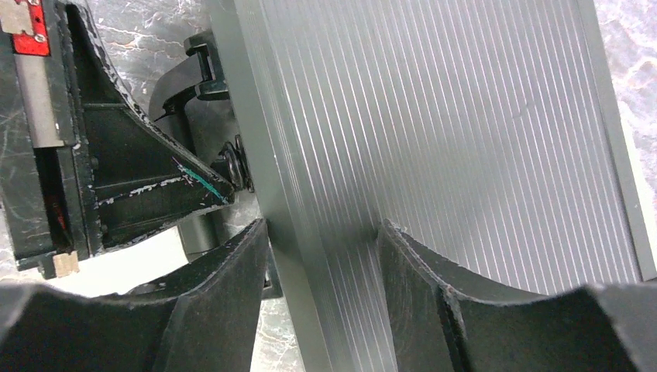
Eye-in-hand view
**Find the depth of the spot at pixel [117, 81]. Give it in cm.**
13.0

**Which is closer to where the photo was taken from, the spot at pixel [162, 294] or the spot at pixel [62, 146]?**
spot at pixel [162, 294]

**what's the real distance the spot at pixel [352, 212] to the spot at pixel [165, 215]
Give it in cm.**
9.6

